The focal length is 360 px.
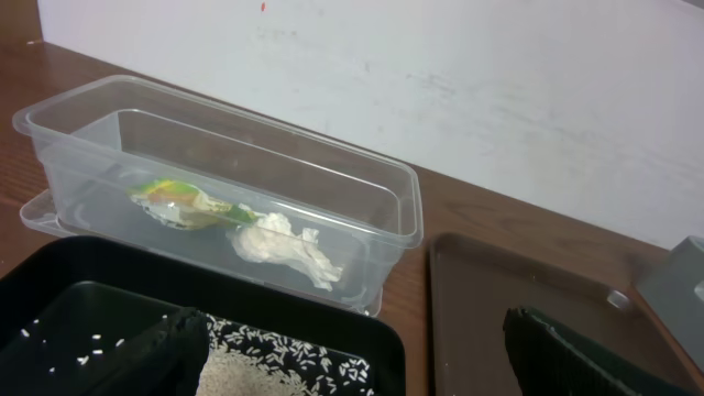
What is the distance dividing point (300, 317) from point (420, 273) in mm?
171

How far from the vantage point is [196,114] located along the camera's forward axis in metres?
0.38

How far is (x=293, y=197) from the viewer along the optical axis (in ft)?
1.40

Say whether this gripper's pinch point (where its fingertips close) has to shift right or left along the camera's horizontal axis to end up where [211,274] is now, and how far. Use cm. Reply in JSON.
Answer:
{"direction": "left", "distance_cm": 10.8}

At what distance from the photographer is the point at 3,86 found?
0.45 m

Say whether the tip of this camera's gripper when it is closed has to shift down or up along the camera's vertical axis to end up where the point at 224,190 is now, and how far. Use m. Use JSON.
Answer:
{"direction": "up", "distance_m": 0.039}

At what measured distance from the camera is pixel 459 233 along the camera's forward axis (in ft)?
1.64

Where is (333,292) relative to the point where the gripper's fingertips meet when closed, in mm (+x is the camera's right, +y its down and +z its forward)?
(-18, 51, 228)

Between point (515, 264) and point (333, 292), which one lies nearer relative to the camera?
point (333, 292)

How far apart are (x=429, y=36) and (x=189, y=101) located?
358mm

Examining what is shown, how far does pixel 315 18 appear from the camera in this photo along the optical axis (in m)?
0.53

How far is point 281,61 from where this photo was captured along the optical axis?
1.863 feet

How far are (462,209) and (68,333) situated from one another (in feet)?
1.61

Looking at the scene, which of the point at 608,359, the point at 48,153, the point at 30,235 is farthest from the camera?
the point at 30,235

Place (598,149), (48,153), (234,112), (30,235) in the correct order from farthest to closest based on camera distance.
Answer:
(598,149), (234,112), (30,235), (48,153)

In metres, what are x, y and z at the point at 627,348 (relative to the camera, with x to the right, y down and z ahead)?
(0.311, 0.171, 0.404)

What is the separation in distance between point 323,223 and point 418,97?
0.38 metres

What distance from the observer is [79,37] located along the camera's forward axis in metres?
0.57

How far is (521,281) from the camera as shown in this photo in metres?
0.44

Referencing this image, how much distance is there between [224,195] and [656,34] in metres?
0.63

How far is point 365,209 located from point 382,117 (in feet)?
0.80

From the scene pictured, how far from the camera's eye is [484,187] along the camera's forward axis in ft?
2.13

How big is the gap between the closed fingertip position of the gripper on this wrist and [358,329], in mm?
202

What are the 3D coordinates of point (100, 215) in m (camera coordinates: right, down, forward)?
(-0.217, 0.014, 0.301)

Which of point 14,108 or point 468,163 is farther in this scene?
point 468,163

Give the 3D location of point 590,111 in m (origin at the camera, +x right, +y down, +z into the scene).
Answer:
(0.378, -0.139, 0.570)

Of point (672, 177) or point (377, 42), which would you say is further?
point (672, 177)
